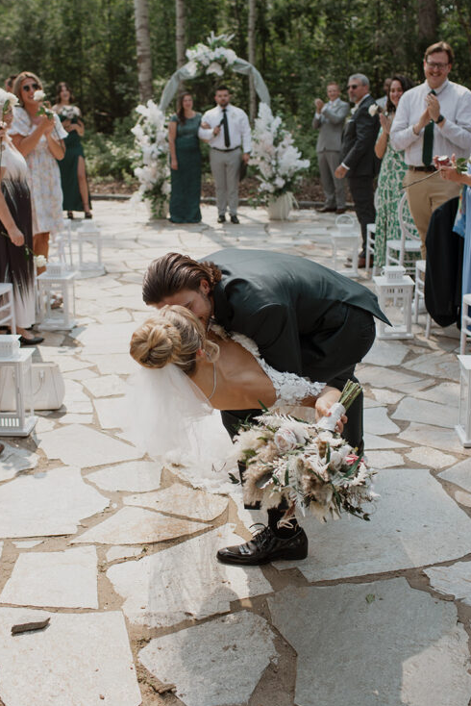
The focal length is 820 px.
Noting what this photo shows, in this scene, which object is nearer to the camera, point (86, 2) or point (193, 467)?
point (193, 467)

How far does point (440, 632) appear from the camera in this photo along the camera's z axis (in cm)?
306

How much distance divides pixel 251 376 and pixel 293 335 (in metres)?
0.23

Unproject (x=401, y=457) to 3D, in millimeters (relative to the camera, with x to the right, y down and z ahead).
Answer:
(915, 573, 4551)

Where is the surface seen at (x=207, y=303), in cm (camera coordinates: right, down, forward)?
(-10, -18, 295)

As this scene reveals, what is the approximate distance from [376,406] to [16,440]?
2.26m

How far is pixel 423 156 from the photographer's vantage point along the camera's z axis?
689 cm

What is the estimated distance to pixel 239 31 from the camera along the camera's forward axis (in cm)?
2092

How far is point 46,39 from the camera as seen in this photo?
23125 mm

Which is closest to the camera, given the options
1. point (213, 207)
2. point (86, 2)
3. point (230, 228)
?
point (230, 228)

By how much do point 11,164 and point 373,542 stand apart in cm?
412

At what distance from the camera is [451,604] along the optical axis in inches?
127

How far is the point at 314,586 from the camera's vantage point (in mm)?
3362

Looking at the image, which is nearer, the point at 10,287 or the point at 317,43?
the point at 10,287

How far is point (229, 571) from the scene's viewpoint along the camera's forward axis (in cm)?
348

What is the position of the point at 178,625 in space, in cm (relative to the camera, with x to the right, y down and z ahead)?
(-22, 103, 316)

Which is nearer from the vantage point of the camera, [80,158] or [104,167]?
[80,158]

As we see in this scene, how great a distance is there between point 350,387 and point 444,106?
4.63 meters

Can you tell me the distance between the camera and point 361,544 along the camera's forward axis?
145 inches

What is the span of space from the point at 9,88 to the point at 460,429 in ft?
18.7

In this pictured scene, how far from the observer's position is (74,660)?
297 centimetres

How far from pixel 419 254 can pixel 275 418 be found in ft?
17.7

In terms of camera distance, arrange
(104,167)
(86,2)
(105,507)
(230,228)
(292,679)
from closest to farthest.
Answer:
1. (292,679)
2. (105,507)
3. (230,228)
4. (104,167)
5. (86,2)
